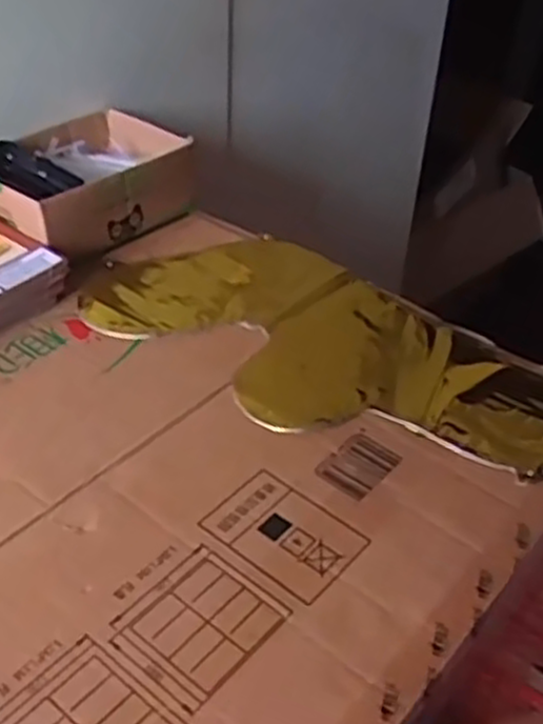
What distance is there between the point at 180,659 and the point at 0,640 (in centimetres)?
10.0

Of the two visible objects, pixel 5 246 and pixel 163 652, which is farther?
pixel 5 246

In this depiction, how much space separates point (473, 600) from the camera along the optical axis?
0.494 m

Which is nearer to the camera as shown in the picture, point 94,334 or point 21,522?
point 21,522

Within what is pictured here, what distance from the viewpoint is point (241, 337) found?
68.4cm

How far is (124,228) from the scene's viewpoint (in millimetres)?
785

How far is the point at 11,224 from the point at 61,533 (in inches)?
13.71

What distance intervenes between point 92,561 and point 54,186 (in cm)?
41.4

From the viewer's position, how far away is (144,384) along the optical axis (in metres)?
0.628

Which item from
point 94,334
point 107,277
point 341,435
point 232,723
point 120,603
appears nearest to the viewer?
point 232,723

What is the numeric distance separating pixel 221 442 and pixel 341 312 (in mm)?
186

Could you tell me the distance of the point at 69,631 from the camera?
1.496ft

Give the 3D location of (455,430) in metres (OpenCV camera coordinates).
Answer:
(0.135, 0.051, 0.605)

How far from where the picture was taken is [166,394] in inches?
24.44

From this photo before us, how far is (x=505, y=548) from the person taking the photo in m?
0.527

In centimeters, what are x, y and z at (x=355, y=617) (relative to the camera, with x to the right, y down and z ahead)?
(4.9, 15.0, 47.8)

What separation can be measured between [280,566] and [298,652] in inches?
2.33

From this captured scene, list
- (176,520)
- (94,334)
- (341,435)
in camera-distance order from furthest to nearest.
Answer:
(94,334) → (341,435) → (176,520)

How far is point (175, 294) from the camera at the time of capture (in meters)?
0.720

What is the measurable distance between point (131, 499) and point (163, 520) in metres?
0.028

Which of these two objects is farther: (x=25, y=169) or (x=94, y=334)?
(x=25, y=169)

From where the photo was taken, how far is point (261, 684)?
1.446ft

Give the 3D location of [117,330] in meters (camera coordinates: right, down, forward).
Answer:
(-0.127, -0.025, 0.680)
